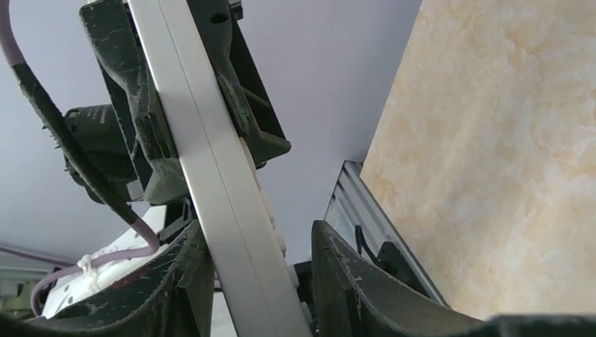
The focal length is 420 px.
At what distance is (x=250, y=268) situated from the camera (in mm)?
109

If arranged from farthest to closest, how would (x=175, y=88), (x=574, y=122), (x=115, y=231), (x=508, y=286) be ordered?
(x=115, y=231) > (x=508, y=286) > (x=574, y=122) > (x=175, y=88)

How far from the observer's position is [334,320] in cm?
9.4

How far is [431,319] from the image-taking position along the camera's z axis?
0.07 meters

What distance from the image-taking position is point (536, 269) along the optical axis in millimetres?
357

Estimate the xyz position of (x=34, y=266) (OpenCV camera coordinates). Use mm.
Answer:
(-461, 172, 700)

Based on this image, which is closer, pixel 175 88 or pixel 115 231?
pixel 175 88

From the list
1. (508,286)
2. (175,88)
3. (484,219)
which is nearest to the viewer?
(175,88)

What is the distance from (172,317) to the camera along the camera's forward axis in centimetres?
7.8

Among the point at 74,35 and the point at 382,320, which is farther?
the point at 74,35

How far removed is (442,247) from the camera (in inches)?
18.69

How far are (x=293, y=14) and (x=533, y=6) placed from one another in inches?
12.54

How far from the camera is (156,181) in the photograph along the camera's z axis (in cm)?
15.9

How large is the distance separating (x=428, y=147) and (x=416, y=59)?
0.433 feet

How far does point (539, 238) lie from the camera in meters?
0.36

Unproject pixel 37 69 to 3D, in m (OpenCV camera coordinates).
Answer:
(-0.368, -0.140, 0.565)

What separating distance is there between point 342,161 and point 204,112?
63.3 cm

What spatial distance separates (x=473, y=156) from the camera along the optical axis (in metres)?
0.45

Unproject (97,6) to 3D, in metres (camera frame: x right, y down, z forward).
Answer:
(-0.094, -0.076, 0.190)

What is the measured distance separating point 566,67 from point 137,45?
1.132ft

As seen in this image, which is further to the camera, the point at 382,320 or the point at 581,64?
the point at 581,64

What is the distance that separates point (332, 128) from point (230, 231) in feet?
2.00

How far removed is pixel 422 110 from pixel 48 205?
601 mm
